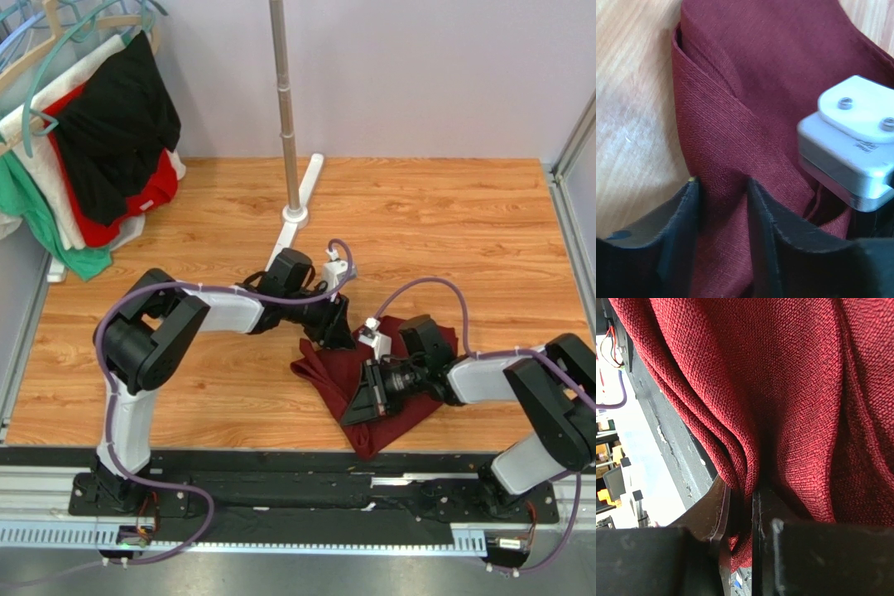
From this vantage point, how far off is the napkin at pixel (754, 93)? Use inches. Measured from the camera, the napkin at pixel (754, 93) is 7.0 inches away.
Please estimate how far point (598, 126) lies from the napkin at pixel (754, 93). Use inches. The real-world distance between point (598, 126) and the napkin at pixel (754, 93) is approximately 3.8 inches.
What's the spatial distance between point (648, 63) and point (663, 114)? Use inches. A straight line from point (648, 63) to point (663, 114) would be 1.1 inches long.
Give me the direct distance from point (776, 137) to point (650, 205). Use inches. In the real scene, point (776, 137) and point (650, 205) are separated by 3.6 inches, point to point.
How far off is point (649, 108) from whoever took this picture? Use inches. The distance between the lens and point (649, 108) is 5.5 inches.
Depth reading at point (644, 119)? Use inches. Along the camera's viewing axis, point (644, 119) is 5.4 inches out.
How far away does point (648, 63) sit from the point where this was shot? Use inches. Point (648, 63) sits 5.5 inches from the camera.
